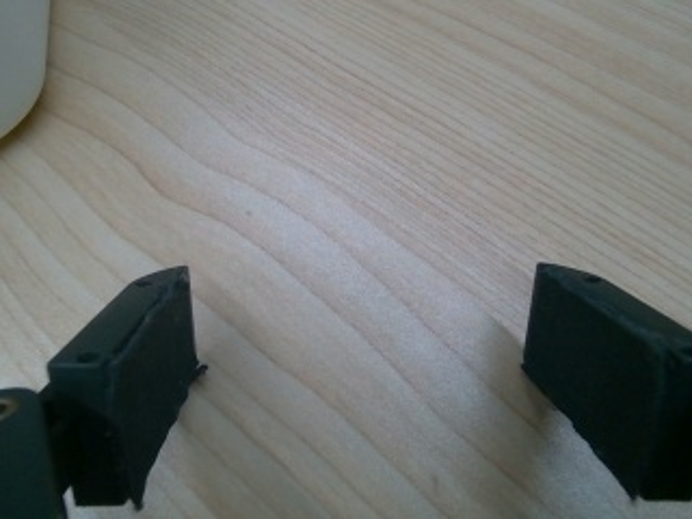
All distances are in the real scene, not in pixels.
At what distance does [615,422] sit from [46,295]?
13.5 centimetres

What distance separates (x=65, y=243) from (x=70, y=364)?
8.9cm

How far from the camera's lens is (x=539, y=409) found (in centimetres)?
11.7

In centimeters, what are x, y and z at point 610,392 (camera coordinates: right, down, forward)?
(4.1, 2.1, 7.4)

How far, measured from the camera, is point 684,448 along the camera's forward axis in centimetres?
6.7

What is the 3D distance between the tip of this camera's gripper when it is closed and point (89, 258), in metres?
0.078

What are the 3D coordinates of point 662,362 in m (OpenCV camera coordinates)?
(0.042, 0.014, 0.065)

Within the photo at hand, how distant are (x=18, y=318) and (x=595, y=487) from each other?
15.1 cm

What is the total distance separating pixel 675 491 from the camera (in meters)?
0.068

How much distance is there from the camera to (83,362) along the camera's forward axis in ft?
0.195

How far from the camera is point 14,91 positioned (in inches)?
5.64

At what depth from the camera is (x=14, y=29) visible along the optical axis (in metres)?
0.143

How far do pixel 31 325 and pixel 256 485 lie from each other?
7.4 centimetres

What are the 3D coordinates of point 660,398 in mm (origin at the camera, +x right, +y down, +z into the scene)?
(42, 19, 65)

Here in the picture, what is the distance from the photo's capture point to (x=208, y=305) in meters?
0.126

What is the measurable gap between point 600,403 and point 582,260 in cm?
6.7

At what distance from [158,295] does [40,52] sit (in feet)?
0.417

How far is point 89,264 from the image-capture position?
0.425 feet

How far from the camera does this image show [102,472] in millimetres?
62
